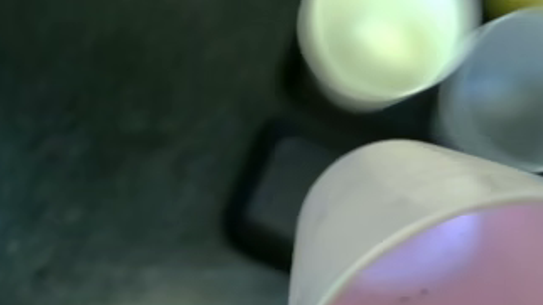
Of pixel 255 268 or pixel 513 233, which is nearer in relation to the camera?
pixel 513 233

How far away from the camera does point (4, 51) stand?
14.54 inches

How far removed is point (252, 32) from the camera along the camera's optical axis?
35.7 centimetres

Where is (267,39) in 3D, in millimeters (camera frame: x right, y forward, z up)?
(-3, 355, 71)

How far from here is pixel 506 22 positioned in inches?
9.98

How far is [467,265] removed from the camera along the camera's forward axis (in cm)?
14.4

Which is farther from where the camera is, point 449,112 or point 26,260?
point 26,260

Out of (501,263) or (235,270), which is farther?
(235,270)

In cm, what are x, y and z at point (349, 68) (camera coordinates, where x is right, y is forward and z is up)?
(3.7, 26.0, 3.9)

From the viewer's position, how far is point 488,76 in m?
0.26

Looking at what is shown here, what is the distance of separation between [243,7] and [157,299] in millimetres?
194

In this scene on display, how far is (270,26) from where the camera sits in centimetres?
35.6

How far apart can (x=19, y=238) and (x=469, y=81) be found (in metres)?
0.29

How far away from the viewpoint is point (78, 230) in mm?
347

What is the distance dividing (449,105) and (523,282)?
138 mm

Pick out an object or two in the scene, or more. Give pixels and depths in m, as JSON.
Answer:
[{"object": "white plastic cup", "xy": [385, 17], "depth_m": 0.268}, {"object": "black plastic tray", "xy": [279, 199], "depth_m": 0.339}, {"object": "translucent grey cup", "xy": [537, 85], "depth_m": 0.260}]

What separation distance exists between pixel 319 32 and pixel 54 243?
0.22m

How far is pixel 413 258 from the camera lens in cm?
14.7
